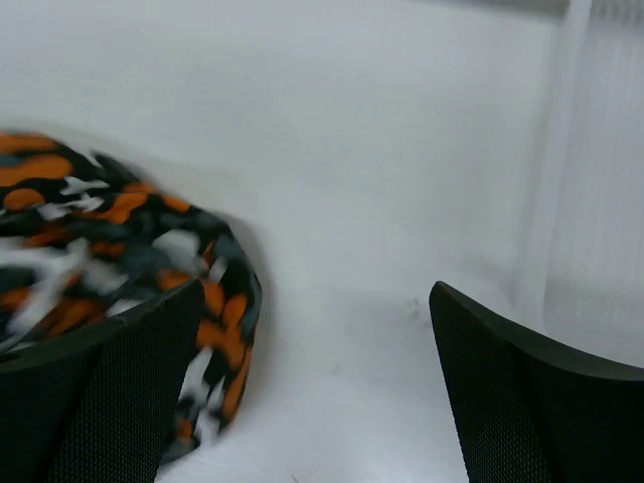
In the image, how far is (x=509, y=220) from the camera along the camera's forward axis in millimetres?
353

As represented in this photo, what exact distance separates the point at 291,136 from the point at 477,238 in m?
0.194

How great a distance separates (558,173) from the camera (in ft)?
1.162

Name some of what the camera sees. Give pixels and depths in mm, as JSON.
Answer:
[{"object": "shorts", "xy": [121, 226], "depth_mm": 323}]

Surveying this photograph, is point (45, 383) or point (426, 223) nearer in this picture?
point (45, 383)

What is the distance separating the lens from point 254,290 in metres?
0.330

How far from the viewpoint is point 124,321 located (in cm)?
10.2

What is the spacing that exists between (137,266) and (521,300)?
32.7 cm

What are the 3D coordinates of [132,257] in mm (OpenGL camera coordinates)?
(-163, -15, -321)

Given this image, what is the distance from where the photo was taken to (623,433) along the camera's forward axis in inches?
2.13

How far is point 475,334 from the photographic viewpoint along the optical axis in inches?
3.96

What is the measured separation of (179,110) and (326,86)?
141 millimetres

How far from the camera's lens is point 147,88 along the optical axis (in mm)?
376

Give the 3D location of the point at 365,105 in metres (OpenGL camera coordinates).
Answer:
(0.033, 0.125, -0.370)

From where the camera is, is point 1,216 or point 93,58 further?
point 93,58

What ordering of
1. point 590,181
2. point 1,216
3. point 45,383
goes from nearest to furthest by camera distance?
point 45,383, point 1,216, point 590,181

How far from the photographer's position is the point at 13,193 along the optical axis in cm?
29.6

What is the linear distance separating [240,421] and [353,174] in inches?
9.36
